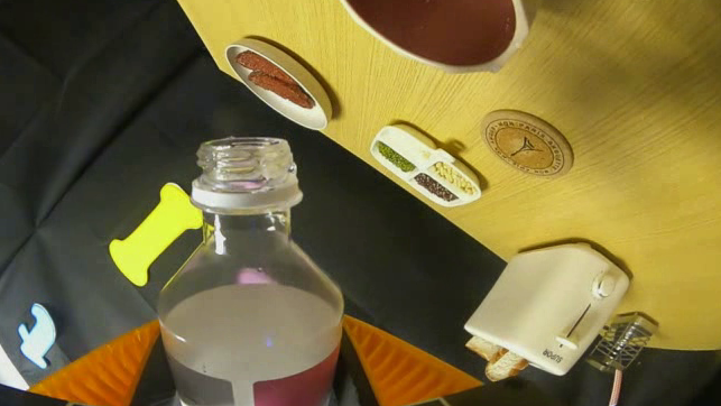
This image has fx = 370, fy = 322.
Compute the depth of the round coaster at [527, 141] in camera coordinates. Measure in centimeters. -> About 31.3 centimeters from the camera.
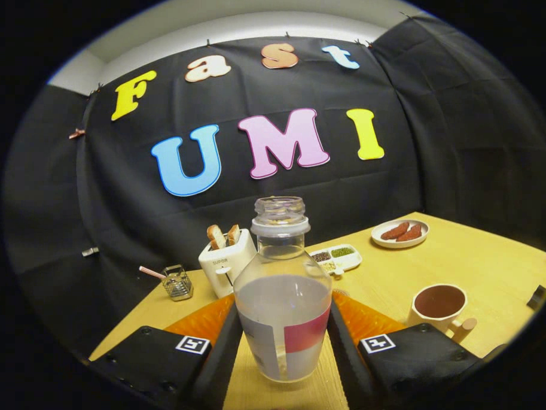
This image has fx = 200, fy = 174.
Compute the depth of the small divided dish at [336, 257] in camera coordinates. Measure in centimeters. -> About 51.1 centimeters from the camera.
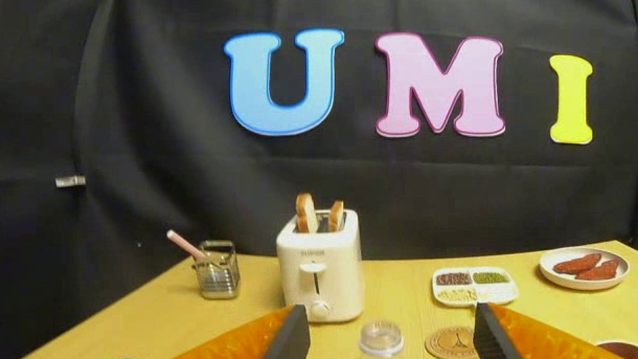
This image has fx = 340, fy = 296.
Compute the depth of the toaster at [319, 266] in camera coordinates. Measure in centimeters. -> About 47.2 centimeters from the camera.
